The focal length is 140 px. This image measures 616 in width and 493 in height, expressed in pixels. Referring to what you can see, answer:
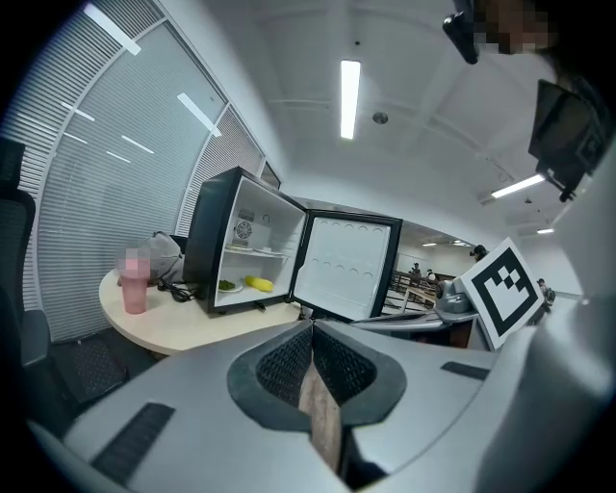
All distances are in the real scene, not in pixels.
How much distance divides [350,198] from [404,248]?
8.544 feet

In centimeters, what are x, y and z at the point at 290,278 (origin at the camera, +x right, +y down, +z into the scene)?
(-9.1, 15.6, 70.1)

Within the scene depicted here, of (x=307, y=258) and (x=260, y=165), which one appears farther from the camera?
(x=260, y=165)

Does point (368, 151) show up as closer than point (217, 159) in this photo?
No

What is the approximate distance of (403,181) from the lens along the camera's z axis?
8.633 ft

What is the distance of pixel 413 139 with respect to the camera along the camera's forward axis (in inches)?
82.48

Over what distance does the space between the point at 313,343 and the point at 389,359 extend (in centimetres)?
6.1

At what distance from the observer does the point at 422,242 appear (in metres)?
3.850

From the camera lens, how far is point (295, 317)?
1.886ft

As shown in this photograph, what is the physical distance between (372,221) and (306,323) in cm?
53.6

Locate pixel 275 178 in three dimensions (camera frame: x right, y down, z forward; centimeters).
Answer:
(-69.4, -144.6, 285.2)

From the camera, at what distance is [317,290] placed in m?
0.625

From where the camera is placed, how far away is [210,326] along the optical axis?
0.353 m

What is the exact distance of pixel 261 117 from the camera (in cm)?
170.3

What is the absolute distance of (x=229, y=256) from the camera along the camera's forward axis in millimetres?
623

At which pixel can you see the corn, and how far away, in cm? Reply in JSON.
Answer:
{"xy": [257, 282], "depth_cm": 62.5}

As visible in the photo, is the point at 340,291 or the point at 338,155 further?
the point at 338,155

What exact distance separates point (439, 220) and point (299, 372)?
12.460 ft
